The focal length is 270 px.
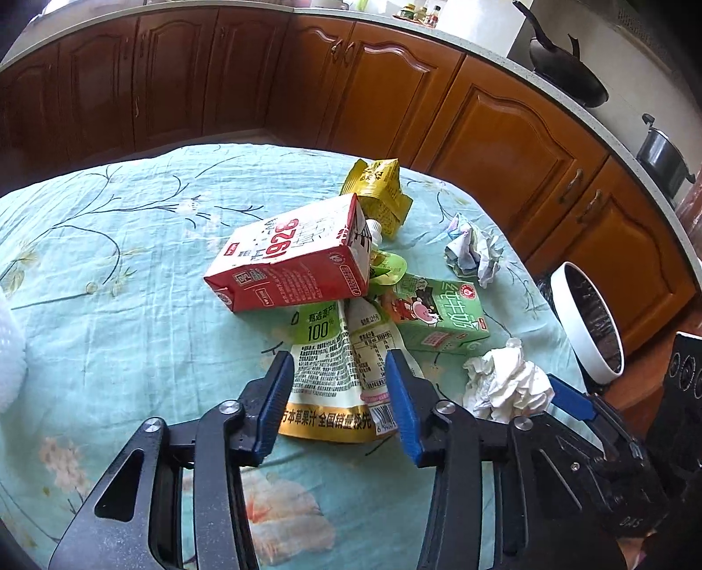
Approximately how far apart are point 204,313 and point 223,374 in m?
0.040

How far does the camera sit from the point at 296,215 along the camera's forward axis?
5.60 inches

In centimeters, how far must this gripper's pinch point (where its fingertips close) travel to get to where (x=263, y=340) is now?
4.6

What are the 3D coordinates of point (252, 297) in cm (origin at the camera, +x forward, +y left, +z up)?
(13.8, 4.5, -0.5)

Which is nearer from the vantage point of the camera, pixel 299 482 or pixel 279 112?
pixel 299 482

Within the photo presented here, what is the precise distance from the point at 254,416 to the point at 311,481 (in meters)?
0.066

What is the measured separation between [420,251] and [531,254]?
0.569 metres

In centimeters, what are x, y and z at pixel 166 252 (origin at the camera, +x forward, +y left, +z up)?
(16.1, 12.0, 2.5)

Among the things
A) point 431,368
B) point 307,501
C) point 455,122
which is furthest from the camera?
point 455,122

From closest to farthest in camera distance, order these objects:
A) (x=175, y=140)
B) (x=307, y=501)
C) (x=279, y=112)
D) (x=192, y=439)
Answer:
(x=192, y=439) → (x=307, y=501) → (x=175, y=140) → (x=279, y=112)

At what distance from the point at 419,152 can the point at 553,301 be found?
24.72 inches

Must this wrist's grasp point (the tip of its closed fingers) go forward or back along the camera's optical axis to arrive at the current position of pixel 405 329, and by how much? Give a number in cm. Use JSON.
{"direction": "forward", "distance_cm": 2.0}

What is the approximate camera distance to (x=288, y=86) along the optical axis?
39.14 inches

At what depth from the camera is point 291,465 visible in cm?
11.1

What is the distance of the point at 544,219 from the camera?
525mm

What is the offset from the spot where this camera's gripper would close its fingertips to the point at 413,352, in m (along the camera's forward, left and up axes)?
(0.042, -0.051, -0.008)

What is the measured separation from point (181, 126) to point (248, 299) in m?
1.293

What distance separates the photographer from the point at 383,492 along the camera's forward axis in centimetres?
11.3

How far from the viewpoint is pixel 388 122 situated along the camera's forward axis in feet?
2.473

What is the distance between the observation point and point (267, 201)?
0.224m

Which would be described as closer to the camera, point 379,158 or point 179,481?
point 179,481

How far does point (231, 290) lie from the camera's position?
138mm

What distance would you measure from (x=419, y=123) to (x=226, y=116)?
0.945m

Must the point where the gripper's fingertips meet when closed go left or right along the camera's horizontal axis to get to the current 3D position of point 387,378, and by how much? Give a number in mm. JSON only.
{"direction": "right", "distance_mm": 22}

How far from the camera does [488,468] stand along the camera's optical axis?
5.18 inches

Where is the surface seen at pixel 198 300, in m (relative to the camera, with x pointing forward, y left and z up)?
(0.150, 0.084, -0.007)
